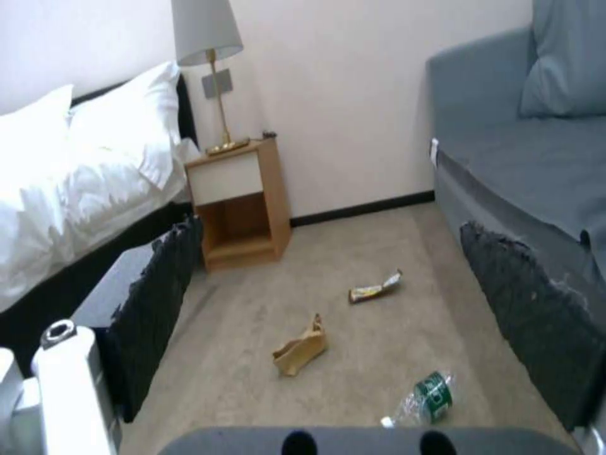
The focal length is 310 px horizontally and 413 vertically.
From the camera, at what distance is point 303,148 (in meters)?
1.79

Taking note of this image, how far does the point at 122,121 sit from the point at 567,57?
2.00 m

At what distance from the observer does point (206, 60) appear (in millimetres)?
1531

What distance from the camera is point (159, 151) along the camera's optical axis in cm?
130.9

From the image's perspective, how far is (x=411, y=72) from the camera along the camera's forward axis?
160.8cm

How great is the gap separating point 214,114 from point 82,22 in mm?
875

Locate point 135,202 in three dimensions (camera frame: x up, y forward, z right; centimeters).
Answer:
(7.7, 122.1, -67.4)

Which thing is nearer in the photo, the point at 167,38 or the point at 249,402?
the point at 249,402

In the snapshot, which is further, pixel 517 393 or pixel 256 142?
pixel 256 142

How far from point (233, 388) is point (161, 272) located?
0.88 m

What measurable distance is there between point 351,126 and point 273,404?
4.099ft

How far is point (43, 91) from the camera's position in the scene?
1.95 metres

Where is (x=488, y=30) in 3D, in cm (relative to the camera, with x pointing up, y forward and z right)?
(73.0, 149.8, 91.0)

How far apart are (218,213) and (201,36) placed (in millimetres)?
698

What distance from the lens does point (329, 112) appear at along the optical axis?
5.665 feet

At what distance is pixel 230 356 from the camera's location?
1.01m

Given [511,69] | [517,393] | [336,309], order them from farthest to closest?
[511,69] → [336,309] → [517,393]

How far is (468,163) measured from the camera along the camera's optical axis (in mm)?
970

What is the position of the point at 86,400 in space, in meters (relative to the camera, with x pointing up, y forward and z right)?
(-0.026, 0.062, -0.044)

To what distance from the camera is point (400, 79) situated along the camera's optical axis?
162.5cm

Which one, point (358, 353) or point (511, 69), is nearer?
point (358, 353)

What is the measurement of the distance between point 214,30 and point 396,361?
1.29 meters

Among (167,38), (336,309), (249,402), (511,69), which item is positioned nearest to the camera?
(249,402)
